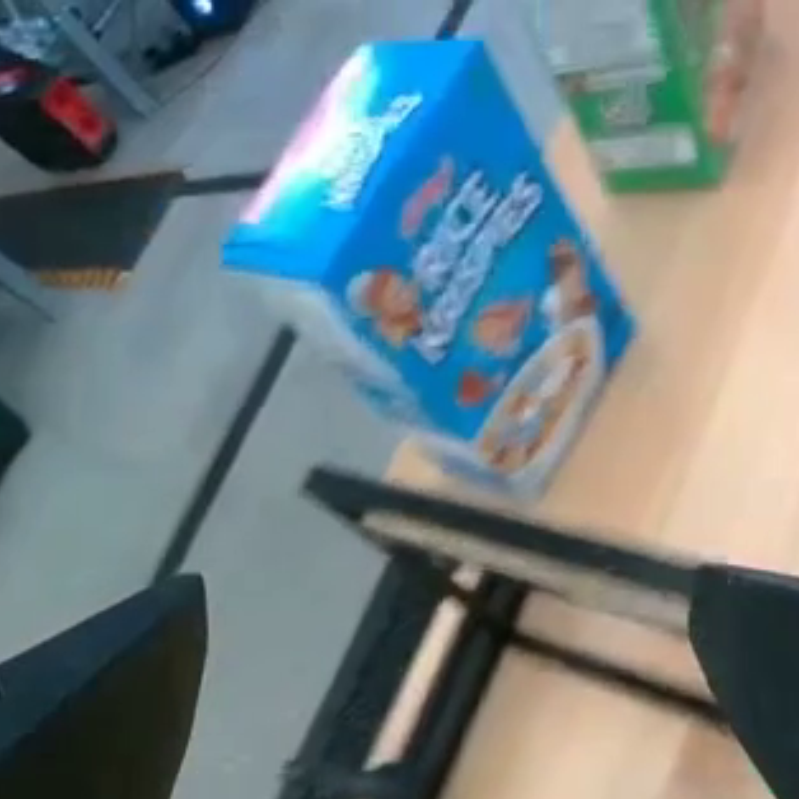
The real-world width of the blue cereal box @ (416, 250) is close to 8 cm.
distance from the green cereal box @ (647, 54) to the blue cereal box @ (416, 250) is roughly 11 cm
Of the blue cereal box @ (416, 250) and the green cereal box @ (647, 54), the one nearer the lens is the blue cereal box.
